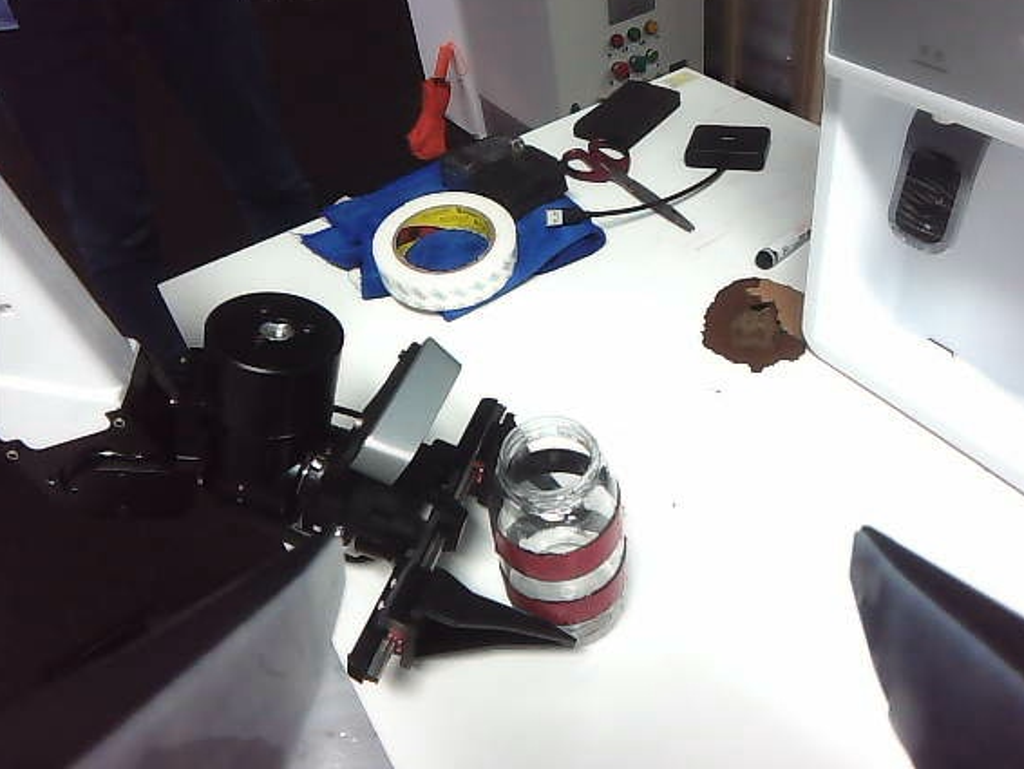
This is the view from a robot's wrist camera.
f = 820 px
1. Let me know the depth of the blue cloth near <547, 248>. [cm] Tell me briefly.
Approximately 69.0 cm.
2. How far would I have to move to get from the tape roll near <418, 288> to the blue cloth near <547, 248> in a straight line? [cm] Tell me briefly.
Somewhere around 11.4 cm.
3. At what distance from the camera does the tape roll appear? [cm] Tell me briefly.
The camera is 64.8 cm from the tape roll.
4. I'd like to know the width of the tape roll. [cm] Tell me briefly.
Roughly 11.6 cm.
